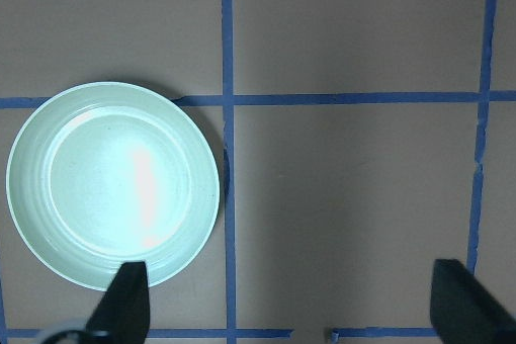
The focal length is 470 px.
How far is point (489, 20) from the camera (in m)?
0.426
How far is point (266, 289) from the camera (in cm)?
47.4
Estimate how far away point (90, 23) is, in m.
0.433
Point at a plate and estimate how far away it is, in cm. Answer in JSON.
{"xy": [112, 184], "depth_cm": 45.3}
